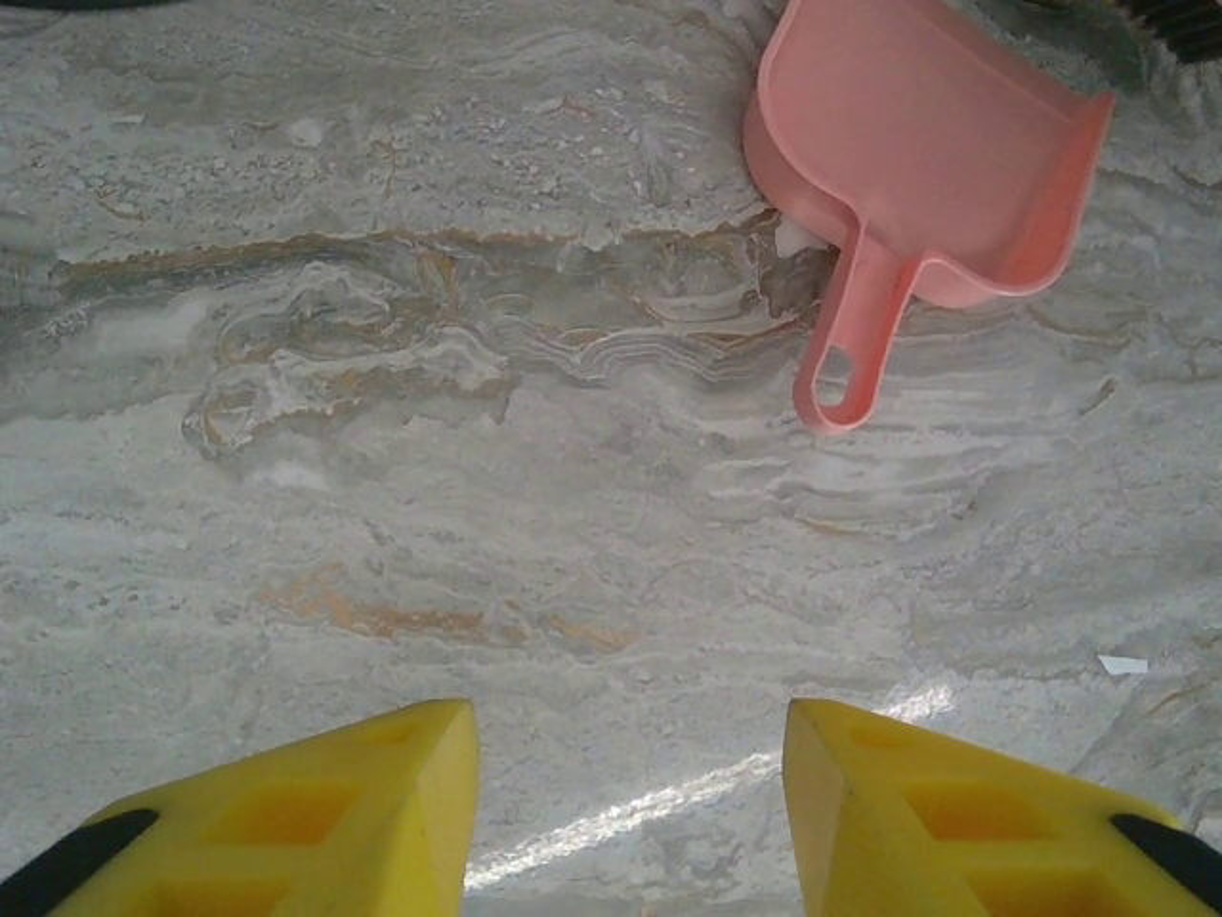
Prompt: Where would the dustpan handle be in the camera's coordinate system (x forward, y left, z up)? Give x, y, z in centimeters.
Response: [25.8, -8.5, 5.7]

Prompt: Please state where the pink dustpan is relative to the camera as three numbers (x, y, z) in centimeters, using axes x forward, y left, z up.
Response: [29.8, -11.4, 12.8]

